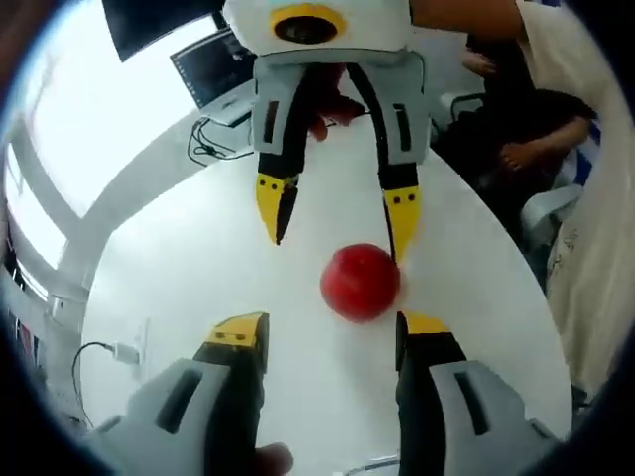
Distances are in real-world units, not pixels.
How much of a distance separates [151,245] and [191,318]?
29.1cm

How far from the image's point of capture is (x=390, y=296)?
0.546 feet

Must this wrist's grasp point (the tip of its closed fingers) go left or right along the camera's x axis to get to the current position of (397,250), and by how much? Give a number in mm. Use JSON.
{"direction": "right", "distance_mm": 52}

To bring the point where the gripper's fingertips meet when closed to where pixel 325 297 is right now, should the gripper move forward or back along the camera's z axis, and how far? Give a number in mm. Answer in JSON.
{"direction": "forward", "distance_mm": 58}

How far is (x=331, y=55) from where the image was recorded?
0.08 meters

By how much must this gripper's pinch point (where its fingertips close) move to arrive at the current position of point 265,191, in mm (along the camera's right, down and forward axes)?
(-38, -74, 15)

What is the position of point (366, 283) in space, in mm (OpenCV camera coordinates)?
(34, 45, 160)

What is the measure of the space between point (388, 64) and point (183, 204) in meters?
0.53

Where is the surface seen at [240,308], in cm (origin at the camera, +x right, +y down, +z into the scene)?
(-10.2, 10.1, 22.8)

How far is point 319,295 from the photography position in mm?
216

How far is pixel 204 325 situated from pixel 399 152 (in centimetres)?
28.9

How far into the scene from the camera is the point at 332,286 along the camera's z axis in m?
0.17

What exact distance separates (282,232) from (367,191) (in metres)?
0.17

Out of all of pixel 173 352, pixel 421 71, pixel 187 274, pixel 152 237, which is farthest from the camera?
pixel 152 237

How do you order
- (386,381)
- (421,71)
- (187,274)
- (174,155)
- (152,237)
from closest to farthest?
(421,71) < (386,381) < (187,274) < (152,237) < (174,155)

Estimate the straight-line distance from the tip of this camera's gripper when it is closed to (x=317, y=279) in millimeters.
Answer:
104

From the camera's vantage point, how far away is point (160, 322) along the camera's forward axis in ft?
0.79

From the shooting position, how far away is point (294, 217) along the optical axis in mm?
297

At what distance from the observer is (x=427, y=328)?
84 millimetres

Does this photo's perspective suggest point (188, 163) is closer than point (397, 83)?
No

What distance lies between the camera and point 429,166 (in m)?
0.29

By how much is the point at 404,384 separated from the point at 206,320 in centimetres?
25.7

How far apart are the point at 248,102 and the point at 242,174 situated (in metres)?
0.18

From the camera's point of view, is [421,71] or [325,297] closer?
[421,71]

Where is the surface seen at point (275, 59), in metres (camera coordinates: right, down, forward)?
(-0.027, -0.092, 0.087)

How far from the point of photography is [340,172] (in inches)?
13.10

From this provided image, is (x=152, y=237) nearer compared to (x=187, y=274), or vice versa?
(x=187, y=274)
